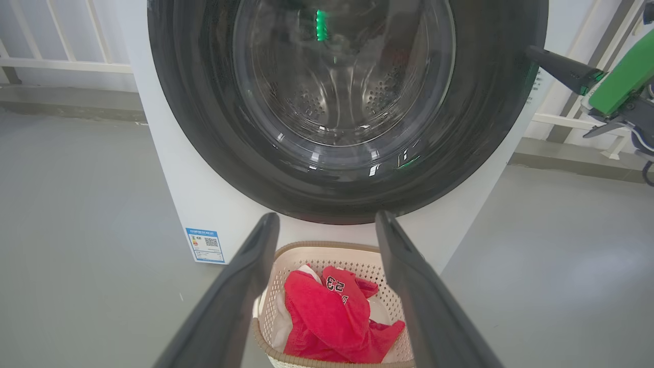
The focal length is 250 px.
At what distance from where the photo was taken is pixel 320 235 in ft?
1.753

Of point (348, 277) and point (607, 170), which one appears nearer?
point (348, 277)

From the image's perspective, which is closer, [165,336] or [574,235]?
[165,336]

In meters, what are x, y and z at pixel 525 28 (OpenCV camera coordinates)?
(0.226, -0.195, 0.271)

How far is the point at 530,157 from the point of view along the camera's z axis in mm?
1284

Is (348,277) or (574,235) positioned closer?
(348,277)

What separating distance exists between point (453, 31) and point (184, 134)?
16.60 inches

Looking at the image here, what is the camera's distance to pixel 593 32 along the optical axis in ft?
3.725

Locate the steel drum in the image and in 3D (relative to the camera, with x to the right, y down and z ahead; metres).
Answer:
(352, 91), at (0.039, -0.175, 0.406)

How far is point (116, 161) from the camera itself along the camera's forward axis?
3.150ft

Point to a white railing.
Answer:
(66,66)

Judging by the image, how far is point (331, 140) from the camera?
0.448m

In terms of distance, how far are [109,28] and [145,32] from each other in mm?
1235

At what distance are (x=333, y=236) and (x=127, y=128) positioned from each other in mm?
1280

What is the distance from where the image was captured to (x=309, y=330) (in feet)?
1.424

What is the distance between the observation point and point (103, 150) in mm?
1018

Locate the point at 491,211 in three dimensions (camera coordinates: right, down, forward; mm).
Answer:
(629, 51, 952)

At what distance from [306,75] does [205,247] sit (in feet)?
1.428

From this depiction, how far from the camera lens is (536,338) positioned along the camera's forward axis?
56.2cm
